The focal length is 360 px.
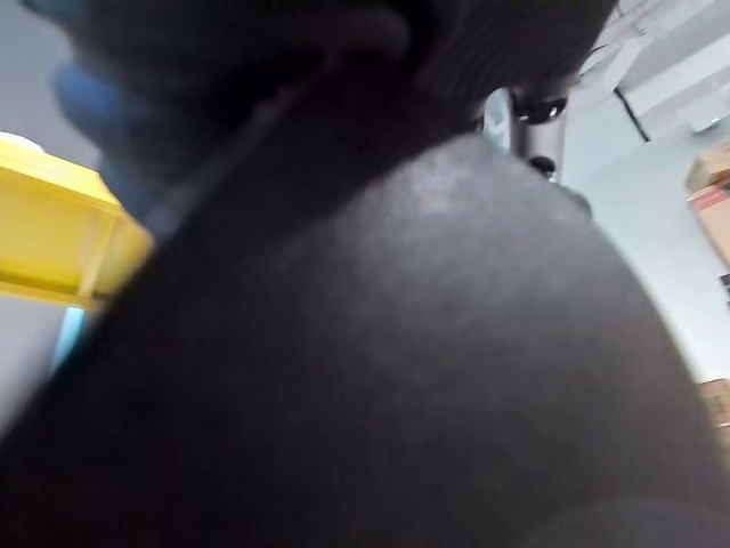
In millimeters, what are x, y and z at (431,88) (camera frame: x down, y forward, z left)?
(-34, 60, -14)

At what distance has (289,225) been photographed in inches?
2.03

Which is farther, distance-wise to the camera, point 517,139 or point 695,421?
point 517,139

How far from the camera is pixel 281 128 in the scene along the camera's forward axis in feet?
0.185

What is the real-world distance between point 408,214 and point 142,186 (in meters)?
0.045

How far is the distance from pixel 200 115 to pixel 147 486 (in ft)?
0.164

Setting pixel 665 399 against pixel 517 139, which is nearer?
pixel 665 399

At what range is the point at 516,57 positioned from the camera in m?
0.064

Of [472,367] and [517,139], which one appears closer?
[472,367]

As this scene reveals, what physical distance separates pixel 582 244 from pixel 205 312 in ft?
0.180

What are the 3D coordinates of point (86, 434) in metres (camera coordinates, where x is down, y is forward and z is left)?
(0.017, 0.043, 0.031)

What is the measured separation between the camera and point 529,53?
6.4 centimetres

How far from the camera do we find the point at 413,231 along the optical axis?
52 millimetres

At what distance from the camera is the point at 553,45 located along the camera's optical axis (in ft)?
0.212

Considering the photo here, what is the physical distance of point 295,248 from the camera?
0.167ft

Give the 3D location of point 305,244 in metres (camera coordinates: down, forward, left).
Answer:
(-0.007, 0.051, 0.006)

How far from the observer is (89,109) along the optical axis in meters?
0.056

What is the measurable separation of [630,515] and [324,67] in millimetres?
72

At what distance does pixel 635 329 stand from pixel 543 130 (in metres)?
0.078

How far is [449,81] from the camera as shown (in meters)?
0.062

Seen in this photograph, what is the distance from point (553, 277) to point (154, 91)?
0.205ft
